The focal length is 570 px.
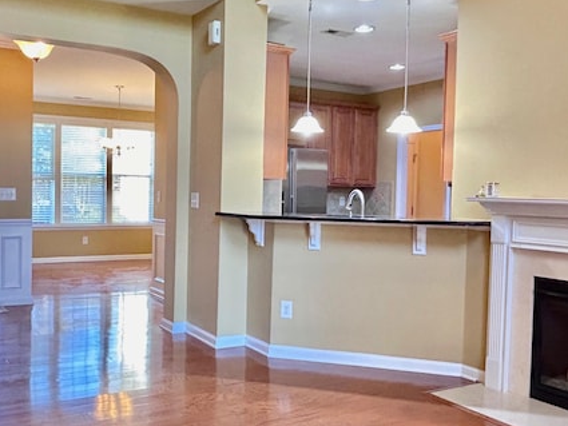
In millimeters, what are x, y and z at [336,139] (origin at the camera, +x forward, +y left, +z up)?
(7467, -668, 958)

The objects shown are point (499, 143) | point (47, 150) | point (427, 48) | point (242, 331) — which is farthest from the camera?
point (47, 150)

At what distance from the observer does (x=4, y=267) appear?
5.73m

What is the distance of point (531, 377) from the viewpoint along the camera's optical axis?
137 inches

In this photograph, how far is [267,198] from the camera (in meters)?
5.59

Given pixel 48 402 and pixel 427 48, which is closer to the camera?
pixel 48 402

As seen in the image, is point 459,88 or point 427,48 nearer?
point 459,88

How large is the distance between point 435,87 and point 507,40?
3.53m

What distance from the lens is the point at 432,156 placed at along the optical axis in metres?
7.84

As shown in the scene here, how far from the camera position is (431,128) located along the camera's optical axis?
7124mm

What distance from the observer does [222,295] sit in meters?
4.40

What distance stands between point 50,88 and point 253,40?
196 inches

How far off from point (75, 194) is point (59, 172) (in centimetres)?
46

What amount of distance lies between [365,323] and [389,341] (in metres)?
0.20

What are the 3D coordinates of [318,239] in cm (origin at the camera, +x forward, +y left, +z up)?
(408, -24, -19)

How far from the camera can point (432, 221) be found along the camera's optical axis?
3.70 m

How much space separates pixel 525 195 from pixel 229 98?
2172 millimetres

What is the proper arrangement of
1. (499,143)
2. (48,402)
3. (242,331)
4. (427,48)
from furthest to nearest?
(427,48), (242,331), (499,143), (48,402)

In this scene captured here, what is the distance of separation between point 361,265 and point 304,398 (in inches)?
42.3

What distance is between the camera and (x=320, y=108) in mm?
7286

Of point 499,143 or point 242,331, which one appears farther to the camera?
point 242,331

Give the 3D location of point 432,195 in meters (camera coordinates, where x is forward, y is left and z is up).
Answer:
(7.74, -1.96, 0.23)

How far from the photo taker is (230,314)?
4.45 meters
